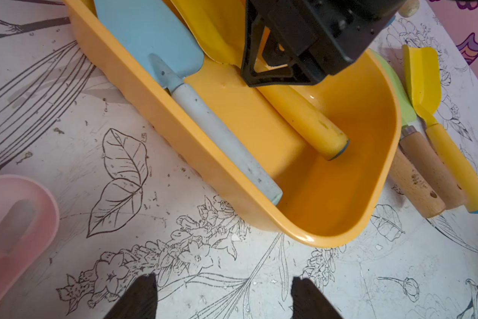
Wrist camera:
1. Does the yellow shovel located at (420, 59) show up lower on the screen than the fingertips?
no
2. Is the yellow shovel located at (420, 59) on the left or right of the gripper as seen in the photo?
right
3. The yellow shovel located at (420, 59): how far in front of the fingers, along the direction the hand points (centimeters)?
28 cm
